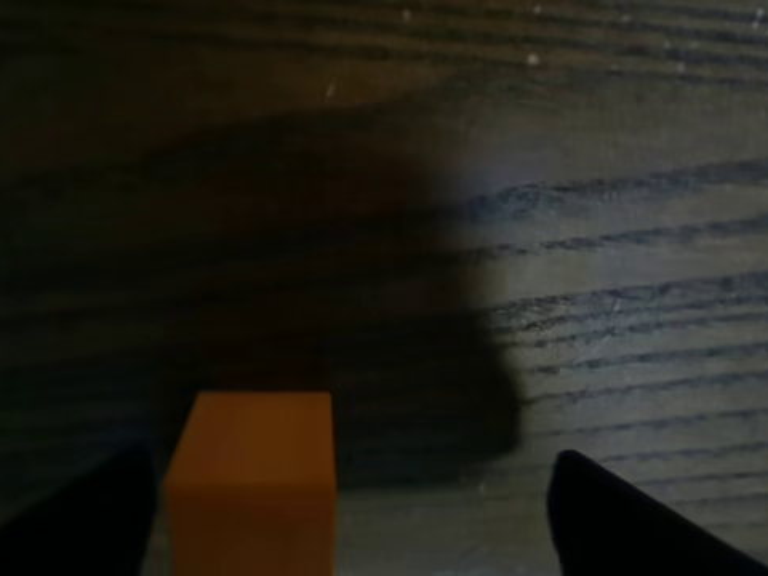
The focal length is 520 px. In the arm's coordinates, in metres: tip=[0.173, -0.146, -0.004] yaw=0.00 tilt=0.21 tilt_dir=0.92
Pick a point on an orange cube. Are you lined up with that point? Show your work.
Orange cube: at (252, 480)
Where the gripper would land: (342, 455)
Offset right in the picture ≈ -0.014 m
Offset up in the picture ≈ 0.014 m (measured in the arm's xy plane; from this camera angle, the point appears below the landing spot)
Picture right, in the arm's axes = (cos(yaw), sin(yaw)) = (cos(0.00), sin(0.00)) = (1.000, 0.000)
Picture up, in the arm's axes = (-sin(yaw), cos(yaw)) = (0.000, 1.000)
Move = offset right * picture right + offset up * picture up = -0.014 * (1.000, 0.000) + 0.014 * (0.000, 1.000) = (-0.014, 0.014) m
New position = tip + move = (0.173, -0.146) + (-0.014, 0.014) = (0.159, -0.132) m
Distance to move = sqrt((-0.014)^2 + 0.014^2) = 0.01980 m
Lined up (within 0.02 m)? 0.01980 < 0.02, so yes
